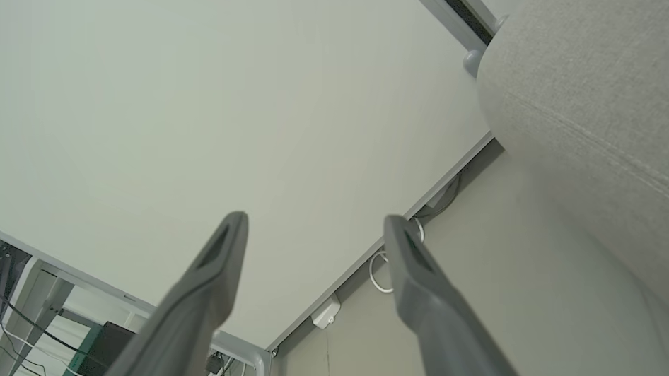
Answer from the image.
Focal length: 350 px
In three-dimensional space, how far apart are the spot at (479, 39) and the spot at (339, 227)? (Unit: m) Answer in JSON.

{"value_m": 0.497}

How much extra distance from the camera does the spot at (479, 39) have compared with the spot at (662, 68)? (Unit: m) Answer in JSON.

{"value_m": 0.479}

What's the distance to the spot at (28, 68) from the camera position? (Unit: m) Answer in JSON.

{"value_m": 0.614}

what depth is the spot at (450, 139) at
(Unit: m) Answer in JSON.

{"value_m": 0.774}

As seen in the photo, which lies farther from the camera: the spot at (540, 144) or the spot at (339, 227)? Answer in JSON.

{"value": "spot at (339, 227)"}

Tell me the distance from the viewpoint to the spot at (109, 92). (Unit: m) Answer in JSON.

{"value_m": 0.651}

